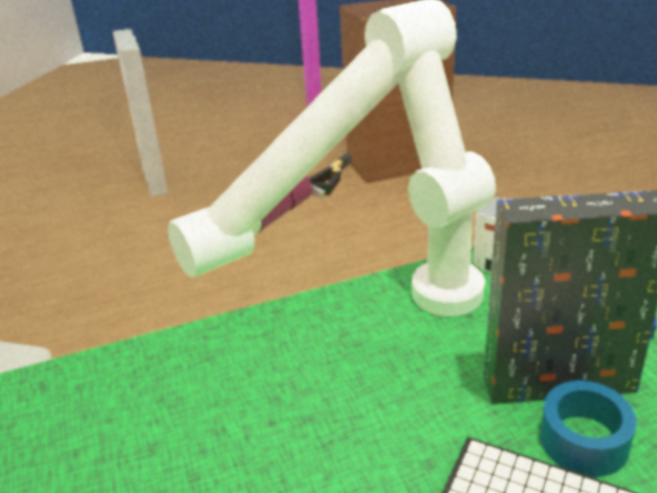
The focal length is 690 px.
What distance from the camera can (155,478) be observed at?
840 mm

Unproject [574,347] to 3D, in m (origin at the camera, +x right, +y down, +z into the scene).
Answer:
(0.307, 0.127, 0.842)

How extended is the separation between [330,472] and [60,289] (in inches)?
80.67

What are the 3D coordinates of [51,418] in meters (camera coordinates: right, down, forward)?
(-0.354, 0.220, 0.934)

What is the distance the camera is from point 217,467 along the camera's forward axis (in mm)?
846

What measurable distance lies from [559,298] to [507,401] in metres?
0.171

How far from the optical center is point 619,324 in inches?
32.44

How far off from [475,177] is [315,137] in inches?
9.10

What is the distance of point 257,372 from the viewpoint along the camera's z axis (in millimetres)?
977

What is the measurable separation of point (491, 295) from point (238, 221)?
1.218ft

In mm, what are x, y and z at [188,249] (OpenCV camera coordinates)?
(-194, 4, 981)

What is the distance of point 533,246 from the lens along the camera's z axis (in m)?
0.758

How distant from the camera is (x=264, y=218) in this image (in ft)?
3.461

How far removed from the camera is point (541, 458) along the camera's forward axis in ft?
2.678

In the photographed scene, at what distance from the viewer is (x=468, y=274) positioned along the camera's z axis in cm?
105.3

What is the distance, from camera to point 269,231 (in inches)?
113.44
